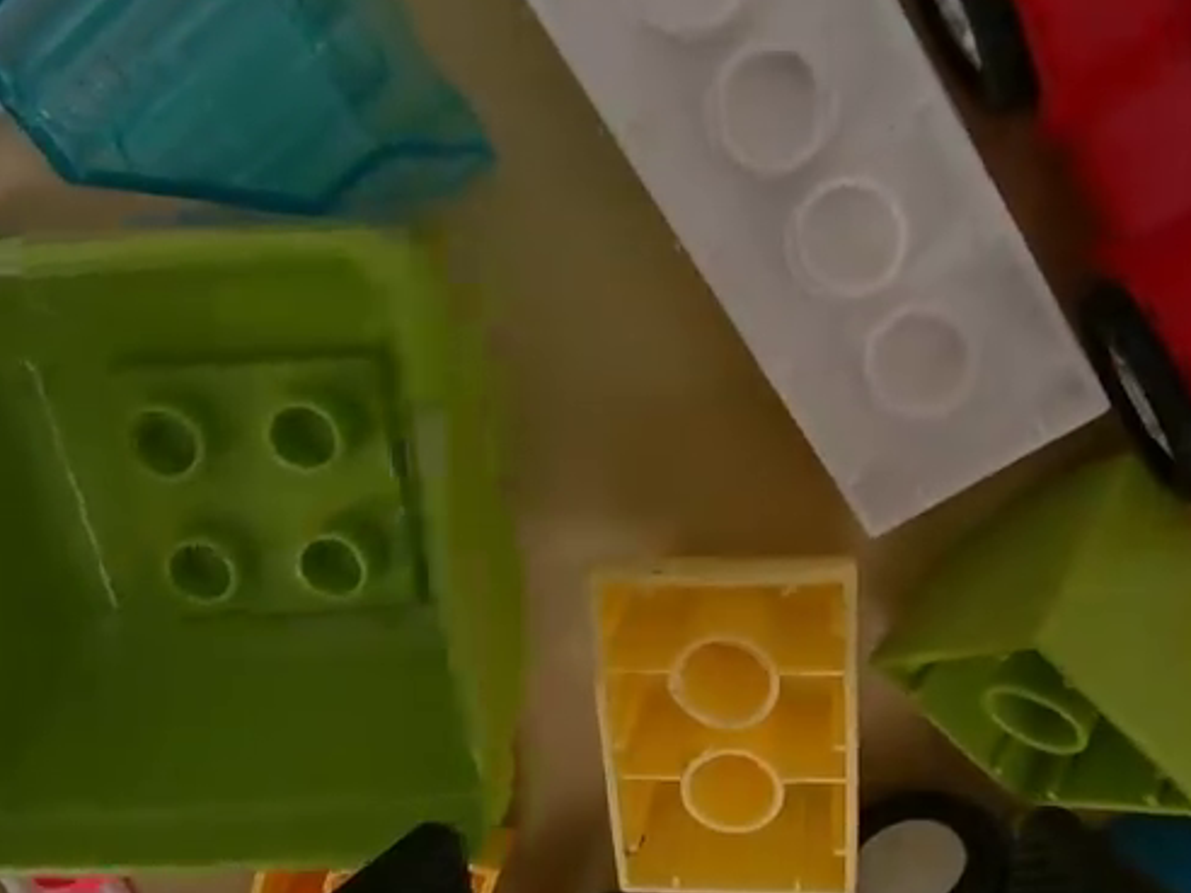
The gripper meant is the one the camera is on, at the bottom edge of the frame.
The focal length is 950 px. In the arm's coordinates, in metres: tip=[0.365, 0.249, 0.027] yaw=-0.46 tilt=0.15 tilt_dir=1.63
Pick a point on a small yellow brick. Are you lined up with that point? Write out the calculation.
Small yellow brick: at (729, 736)
Going straight down, the gripper lands at: (759, 729)
Gap right in the image ≈ -0.004 m
Gap up in the image ≈ -0.003 m
Image right, in the arm's axes = (cos(yaw), sin(yaw)) = (cos(-0.46), sin(-0.46)) = (0.896, -0.444)
Image up, in the arm's axes = (-sin(yaw), cos(yaw)) = (0.444, 0.896)
Move = gap right · image right + gap up · image up = -0.004 · (0.896, -0.444) + (-0.003) · (0.444, 0.896) = (-0.005, -0.001) m
Target = tip + move = (0.365, 0.249) + (-0.005, -0.001) = (0.360, 0.248) m
Length of the move = √((-0.005)² + (-0.001)²) = 0.005 m
Lined up (within 0.02 m)? 0.005 < 0.02, so yes
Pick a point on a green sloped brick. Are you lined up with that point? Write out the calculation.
Green sloped brick: at (1083, 635)
Going straight down, the gripper lands at: (759, 729)
Gap right in the image ≈ 0.038 m
Gap up in the image ≈ 0.016 m
Image right, in the arm's axes = (cos(yaw), sin(yaw)) = (cos(-0.46), sin(-0.46)) = (0.896, -0.444)
Image up, in the arm's axes = (-sin(yaw), cos(yaw)) = (0.444, 0.896)
Move = gap right · image right + gap up · image up = 0.038 · (0.896, -0.444) + 0.016 · (0.444, 0.896) = (0.041, -0.003) m
Target = tip + move = (0.365, 0.249) + (0.041, -0.003) = (0.406, 0.246) m
Length of the move = √(0.041² + (-0.003)²) = 0.041 m
Lined up (within 0.02 m)? 0.041 ≥ 0.02, so no
